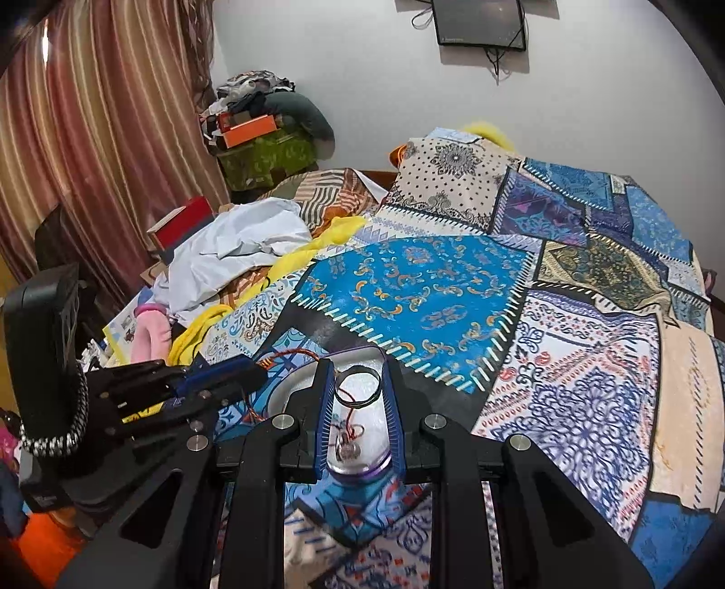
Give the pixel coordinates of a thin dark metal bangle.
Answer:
(357,388)

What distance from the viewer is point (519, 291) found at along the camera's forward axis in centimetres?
25.9

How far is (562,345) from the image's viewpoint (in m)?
0.204

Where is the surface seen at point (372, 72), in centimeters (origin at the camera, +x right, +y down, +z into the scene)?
(9.7, -117.2, 108.8)

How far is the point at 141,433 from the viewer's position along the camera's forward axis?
0.095 metres

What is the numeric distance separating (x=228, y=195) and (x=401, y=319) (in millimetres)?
1717

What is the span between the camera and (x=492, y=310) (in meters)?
0.246

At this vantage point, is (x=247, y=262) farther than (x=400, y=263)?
Yes

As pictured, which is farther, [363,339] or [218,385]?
[363,339]

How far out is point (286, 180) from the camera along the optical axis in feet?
3.592

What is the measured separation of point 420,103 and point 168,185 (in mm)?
1493

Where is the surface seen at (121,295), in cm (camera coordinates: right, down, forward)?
(-137.4, -2.9, 124.1)

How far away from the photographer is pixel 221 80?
1.383 metres

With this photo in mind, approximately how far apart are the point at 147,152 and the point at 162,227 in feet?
2.603

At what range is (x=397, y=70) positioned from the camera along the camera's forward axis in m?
1.029

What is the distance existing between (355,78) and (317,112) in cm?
28.8

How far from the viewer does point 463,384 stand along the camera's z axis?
209mm

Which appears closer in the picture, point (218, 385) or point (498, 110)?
point (218, 385)
